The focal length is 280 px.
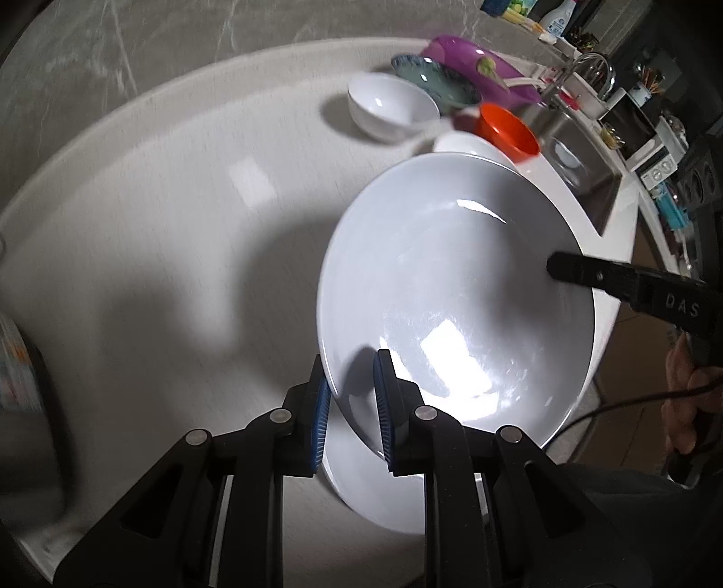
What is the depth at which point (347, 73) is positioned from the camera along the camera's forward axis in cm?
36.5

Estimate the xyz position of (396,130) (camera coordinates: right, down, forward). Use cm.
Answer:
(5.0, -20.7, 30.4)

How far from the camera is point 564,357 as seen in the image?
0.479 feet

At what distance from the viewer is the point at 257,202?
29.5 cm

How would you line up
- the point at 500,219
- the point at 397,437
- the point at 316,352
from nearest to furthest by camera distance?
1. the point at 397,437
2. the point at 500,219
3. the point at 316,352

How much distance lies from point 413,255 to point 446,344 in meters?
0.06

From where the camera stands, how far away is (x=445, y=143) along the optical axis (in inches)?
14.10

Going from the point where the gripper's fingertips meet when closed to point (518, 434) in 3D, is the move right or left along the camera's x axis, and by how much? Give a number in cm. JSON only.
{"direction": "right", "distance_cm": 4.7}

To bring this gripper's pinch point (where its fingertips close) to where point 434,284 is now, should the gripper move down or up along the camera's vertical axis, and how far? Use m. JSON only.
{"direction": "up", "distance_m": 0.041}

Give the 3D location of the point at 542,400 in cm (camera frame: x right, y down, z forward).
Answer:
(12.2, 6.9, 14.3)

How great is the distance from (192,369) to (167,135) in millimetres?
320

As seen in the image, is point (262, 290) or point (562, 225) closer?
point (562, 225)

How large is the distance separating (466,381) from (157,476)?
0.16 m

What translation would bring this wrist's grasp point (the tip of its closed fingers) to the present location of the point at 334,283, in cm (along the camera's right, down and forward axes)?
(-0.9, -4.0, -1.2)

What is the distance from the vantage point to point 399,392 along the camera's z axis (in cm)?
9.0

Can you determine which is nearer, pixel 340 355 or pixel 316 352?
pixel 340 355

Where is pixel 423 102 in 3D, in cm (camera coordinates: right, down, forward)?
(9.9, -28.8, 33.4)

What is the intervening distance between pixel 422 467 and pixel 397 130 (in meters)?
0.35

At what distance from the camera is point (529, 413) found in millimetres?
142

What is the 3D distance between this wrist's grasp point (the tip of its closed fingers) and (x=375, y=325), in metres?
0.02

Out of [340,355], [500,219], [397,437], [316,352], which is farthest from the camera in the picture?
[316,352]

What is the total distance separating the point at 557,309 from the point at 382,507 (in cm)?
23.5

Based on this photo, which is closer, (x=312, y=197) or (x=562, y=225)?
(x=562, y=225)

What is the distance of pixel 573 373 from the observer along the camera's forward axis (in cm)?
13.6

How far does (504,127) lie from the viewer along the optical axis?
1.326ft

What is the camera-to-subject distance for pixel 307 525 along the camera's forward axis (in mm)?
198

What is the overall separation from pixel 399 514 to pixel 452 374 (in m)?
0.18
